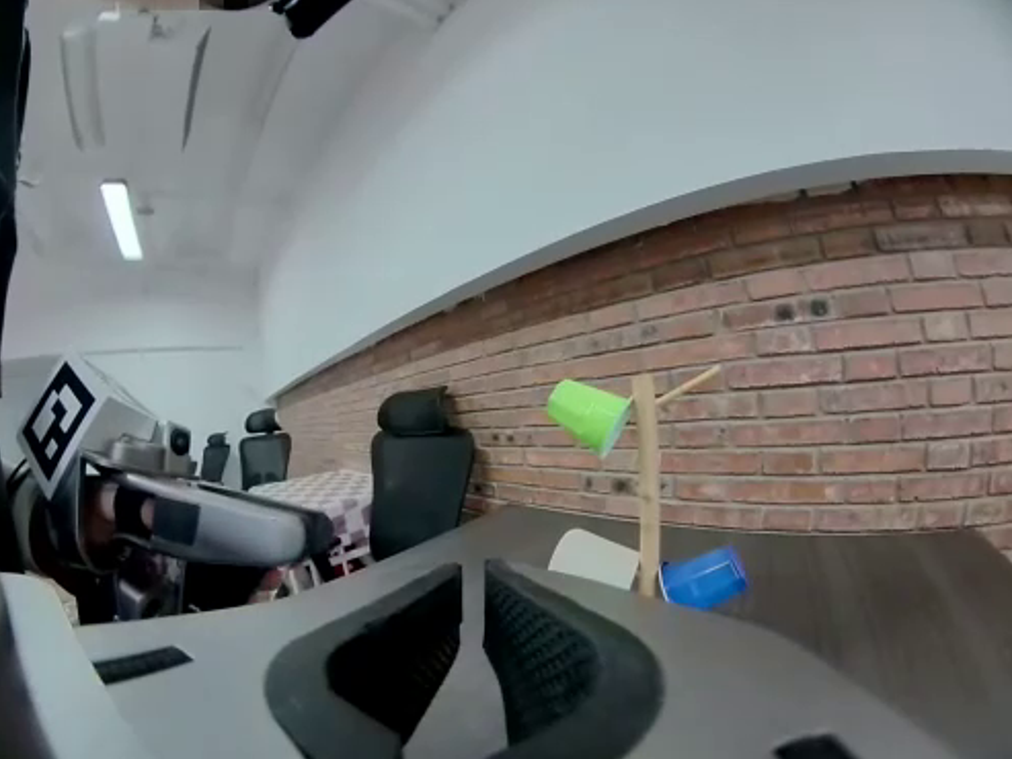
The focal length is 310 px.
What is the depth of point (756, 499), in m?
0.511
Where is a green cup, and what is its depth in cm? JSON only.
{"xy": [586, 413], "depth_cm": 30.8}
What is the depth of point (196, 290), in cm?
294.9
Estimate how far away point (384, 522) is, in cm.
115.1
